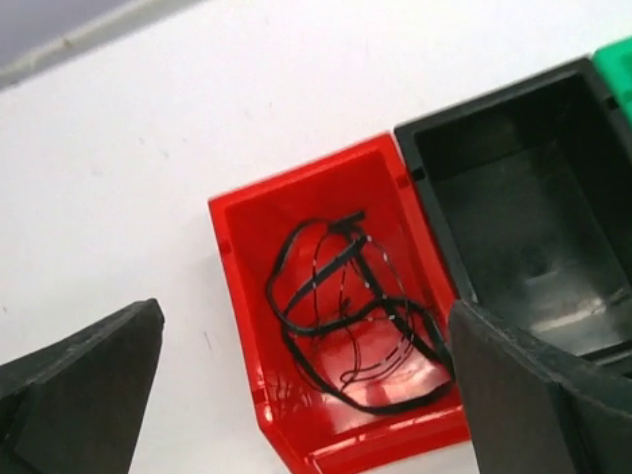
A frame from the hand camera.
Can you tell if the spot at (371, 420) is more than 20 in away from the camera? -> No.
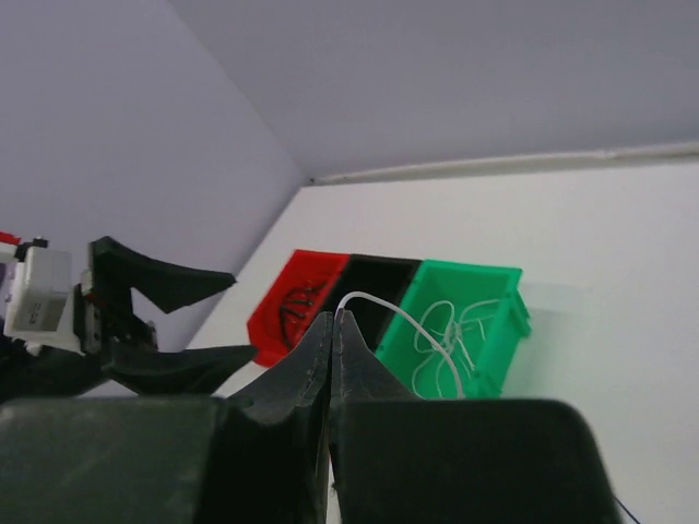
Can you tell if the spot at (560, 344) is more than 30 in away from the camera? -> No.
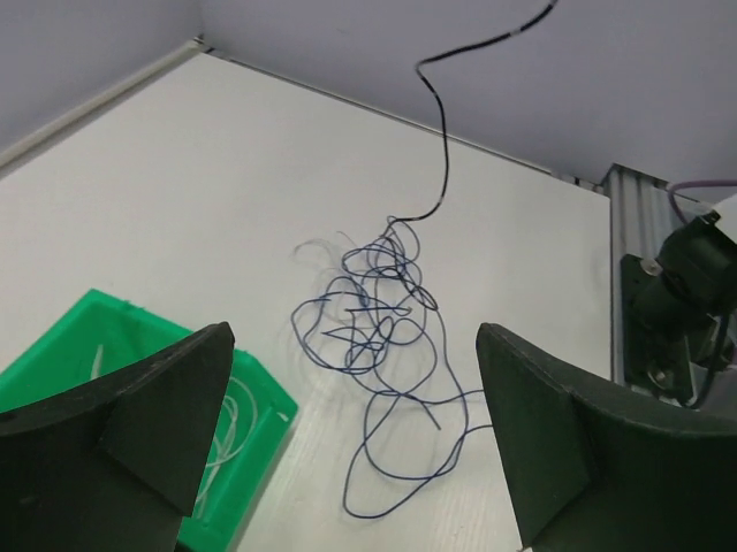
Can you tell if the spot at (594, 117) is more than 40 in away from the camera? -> No.
